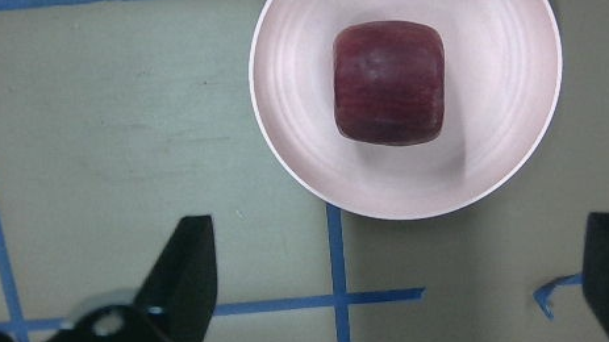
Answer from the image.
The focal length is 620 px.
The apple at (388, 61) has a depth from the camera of 33.5 centimeters.
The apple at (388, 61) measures 6.0 centimeters across.
